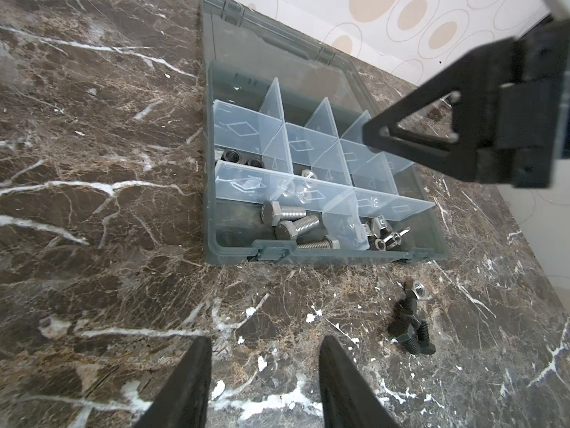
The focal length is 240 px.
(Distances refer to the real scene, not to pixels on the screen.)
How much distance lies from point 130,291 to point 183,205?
0.08m

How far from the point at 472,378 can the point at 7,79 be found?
1.882 feet

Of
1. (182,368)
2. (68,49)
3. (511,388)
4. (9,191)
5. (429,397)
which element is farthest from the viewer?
(511,388)

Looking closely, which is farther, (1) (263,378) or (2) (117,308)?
(1) (263,378)

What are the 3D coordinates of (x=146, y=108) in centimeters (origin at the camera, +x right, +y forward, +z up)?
(-14.7, 24.5, 10.4)

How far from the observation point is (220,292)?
0.688 ft

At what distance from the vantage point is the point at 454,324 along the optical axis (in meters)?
0.35

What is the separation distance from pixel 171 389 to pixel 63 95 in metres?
0.27

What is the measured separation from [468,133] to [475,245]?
409mm

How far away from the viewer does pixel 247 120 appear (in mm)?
242

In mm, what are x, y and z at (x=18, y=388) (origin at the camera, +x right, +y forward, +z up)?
(-157, 131, -96)

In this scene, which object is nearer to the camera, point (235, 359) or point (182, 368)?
point (182, 368)

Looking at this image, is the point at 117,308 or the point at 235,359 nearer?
the point at 117,308

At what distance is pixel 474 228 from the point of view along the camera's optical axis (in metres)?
0.49

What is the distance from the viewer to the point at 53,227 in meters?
0.17

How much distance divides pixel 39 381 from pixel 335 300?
241 millimetres

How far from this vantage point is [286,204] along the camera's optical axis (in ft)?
0.88

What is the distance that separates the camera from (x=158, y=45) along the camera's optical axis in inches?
11.36

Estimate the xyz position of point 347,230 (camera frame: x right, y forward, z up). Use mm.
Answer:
(65, 262, -16)

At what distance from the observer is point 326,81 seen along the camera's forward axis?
0.45m

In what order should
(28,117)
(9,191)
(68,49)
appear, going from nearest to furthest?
(9,191) → (28,117) → (68,49)

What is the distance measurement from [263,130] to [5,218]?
0.22 meters

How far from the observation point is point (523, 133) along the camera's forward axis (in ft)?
0.40
